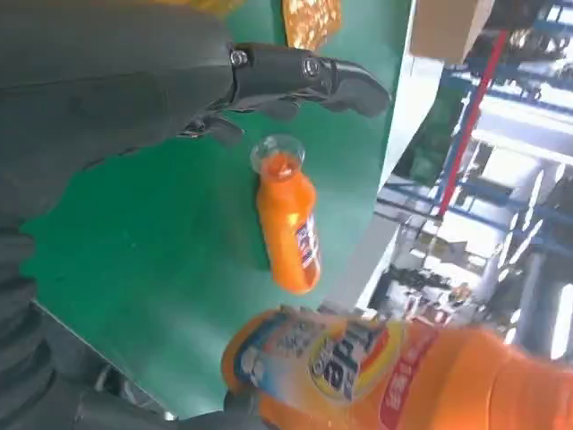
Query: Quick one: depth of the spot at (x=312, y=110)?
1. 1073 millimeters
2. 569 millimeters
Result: 2
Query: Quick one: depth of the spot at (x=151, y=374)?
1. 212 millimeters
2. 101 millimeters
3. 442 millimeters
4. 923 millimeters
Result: 3
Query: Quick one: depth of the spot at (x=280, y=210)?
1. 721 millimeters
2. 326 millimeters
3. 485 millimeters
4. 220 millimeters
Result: 3
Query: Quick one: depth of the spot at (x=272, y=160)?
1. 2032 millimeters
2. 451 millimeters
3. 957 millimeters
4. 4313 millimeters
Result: 2
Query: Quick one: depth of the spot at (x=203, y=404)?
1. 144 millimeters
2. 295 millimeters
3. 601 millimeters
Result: 3
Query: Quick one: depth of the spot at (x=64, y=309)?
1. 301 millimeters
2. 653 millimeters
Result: 1
